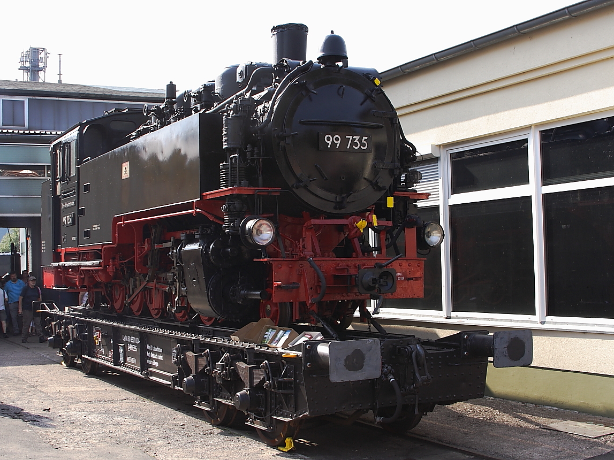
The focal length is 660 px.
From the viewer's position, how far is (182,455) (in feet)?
17.6

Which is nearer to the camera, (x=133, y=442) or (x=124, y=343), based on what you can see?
(x=133, y=442)

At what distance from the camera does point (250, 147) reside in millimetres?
6035

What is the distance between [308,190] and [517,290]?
3252 mm

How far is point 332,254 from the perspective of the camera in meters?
6.49

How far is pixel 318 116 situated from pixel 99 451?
11.4 feet

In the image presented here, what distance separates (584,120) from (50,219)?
868 centimetres

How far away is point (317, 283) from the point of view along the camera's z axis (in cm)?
586

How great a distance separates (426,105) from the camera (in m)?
8.97

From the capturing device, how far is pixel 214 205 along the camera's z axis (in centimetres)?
633

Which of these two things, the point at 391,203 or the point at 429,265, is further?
the point at 429,265

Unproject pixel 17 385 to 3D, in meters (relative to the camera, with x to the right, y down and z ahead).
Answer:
(-3.83, 2.07, 8.74)

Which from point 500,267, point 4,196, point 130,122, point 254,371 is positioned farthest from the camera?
point 4,196

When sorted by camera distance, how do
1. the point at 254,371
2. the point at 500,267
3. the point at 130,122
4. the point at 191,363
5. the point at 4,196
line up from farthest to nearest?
1. the point at 4,196
2. the point at 130,122
3. the point at 500,267
4. the point at 191,363
5. the point at 254,371

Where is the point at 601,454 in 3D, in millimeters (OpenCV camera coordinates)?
(2408, 1838, 5355)

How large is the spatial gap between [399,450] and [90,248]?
5415mm

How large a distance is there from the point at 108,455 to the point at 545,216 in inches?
203

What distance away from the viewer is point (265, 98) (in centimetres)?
618

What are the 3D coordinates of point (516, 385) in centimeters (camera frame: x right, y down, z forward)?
(243, 181, 763)

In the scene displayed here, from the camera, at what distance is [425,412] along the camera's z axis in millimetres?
6000

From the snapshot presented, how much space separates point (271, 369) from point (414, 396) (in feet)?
3.94

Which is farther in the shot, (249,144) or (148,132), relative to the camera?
(148,132)

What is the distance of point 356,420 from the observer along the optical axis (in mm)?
6579
